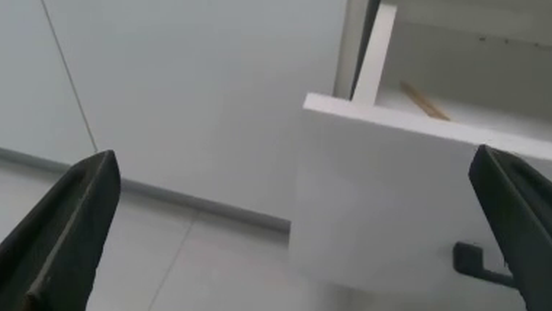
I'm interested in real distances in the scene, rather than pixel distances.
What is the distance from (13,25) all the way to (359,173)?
0.555 meters

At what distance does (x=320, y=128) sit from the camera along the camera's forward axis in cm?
34.2

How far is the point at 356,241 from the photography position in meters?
0.419

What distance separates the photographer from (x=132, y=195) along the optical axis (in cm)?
96.1

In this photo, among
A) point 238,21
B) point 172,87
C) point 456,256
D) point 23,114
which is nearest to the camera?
point 456,256

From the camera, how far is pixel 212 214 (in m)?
0.930

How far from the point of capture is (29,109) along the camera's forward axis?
784mm

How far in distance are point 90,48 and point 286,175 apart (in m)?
0.329

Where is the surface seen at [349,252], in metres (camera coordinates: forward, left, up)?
(0.433, -0.065, -0.087)

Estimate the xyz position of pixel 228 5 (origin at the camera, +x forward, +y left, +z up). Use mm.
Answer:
(555, 56, 170)

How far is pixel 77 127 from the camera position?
2.563 ft

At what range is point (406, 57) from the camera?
0.681m

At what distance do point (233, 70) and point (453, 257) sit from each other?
0.360m

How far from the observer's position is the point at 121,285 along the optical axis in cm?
82.7

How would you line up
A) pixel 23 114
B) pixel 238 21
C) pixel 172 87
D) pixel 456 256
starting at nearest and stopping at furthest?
1. pixel 456 256
2. pixel 238 21
3. pixel 172 87
4. pixel 23 114

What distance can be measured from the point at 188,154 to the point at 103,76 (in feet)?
0.558

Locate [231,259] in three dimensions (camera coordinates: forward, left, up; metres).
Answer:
(0.869, 0.084, -0.190)

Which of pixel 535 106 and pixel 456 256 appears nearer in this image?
pixel 456 256

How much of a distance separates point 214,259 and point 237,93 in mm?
358

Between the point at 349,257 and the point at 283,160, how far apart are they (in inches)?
11.38

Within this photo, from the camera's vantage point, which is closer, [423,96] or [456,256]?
[456,256]

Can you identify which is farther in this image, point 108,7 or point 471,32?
point 471,32

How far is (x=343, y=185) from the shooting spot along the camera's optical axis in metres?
0.376
